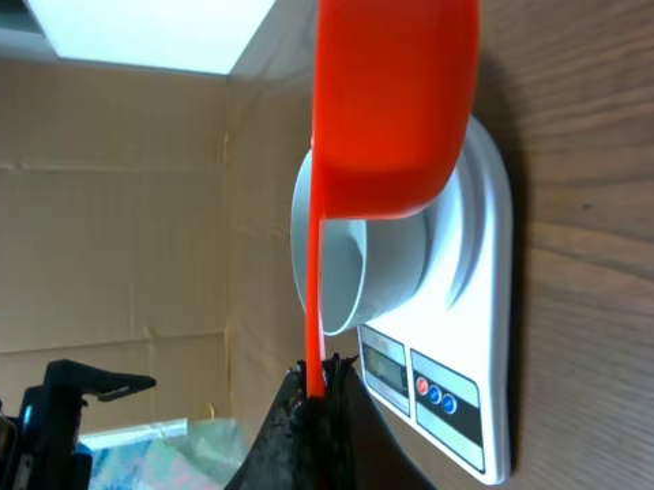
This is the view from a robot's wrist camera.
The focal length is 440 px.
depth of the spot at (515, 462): 248 millimetres.
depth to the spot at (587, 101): 203 millimetres.
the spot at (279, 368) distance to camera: 670 millimetres.
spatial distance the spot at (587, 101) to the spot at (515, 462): 191 millimetres.
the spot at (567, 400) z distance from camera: 217 millimetres.
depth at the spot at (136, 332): 984 millimetres.
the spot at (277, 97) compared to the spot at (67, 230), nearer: The spot at (277, 97).
